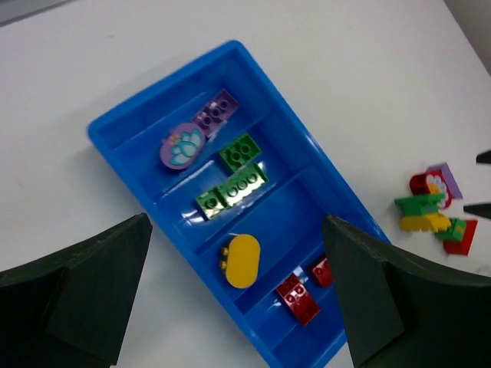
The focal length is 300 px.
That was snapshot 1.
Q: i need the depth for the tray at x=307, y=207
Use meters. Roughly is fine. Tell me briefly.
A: Approximately 0.43 m.
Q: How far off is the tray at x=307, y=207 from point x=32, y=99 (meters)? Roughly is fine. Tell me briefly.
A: Best guess: 0.37 m.
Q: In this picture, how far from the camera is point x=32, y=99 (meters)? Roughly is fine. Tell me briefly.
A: I'd say 0.36 m.
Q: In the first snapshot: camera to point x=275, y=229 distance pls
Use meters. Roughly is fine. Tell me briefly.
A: Approximately 0.41 m.
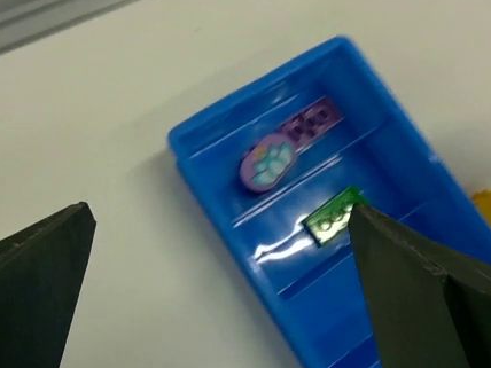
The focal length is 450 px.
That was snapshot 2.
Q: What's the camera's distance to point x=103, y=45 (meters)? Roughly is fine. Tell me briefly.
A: Approximately 0.47 m.
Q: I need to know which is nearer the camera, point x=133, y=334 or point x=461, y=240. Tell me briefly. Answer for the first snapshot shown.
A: Going with point x=133, y=334.
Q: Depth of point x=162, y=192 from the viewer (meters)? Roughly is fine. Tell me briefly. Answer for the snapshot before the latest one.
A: Its depth is about 0.38 m.
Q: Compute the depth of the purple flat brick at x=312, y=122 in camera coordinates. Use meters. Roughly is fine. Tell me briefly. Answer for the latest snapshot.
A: It's 0.46 m away.
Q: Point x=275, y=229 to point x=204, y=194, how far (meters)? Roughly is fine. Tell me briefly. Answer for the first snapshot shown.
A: Just about 0.11 m.
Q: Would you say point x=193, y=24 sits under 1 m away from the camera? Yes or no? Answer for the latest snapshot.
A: Yes
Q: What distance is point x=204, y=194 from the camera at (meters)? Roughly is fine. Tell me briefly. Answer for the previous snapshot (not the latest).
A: 0.38 m or so.
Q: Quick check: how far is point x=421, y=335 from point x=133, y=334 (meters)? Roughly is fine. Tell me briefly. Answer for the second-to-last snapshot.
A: The distance is about 0.36 m.
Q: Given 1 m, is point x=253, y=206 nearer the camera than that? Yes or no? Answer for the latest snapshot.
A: Yes
